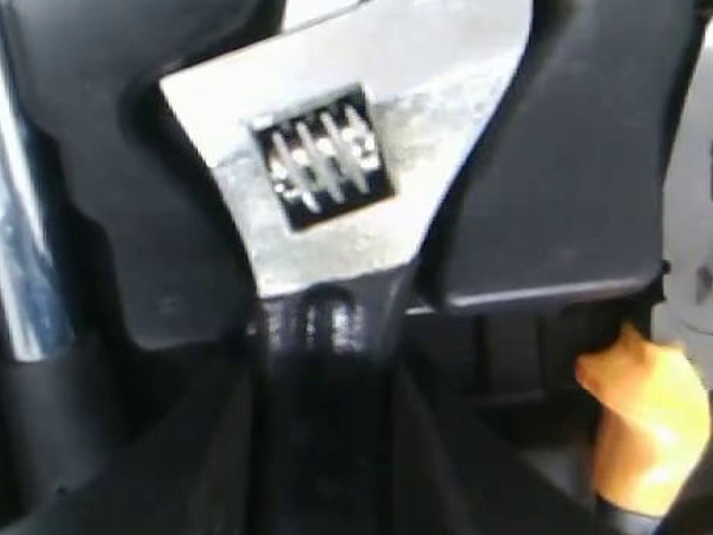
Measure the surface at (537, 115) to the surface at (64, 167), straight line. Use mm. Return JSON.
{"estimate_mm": 69}
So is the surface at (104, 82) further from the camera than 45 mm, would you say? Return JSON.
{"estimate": true}
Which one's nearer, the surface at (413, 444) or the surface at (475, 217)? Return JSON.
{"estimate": "surface at (413, 444)"}
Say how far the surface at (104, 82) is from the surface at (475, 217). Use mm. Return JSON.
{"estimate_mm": 58}
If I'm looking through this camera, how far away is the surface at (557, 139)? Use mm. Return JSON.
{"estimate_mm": 111}
